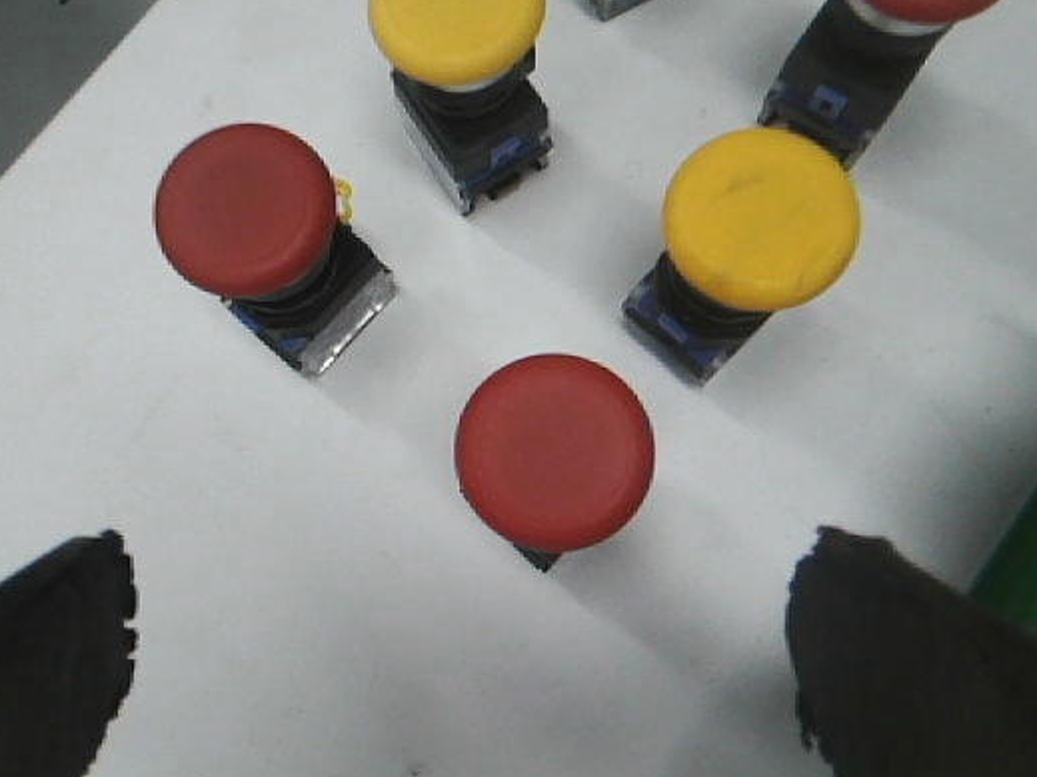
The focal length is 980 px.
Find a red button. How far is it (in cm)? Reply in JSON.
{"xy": [556, 450], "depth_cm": 18.6}
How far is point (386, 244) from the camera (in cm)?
27.8
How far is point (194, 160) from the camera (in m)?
0.206
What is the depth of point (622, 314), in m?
0.268
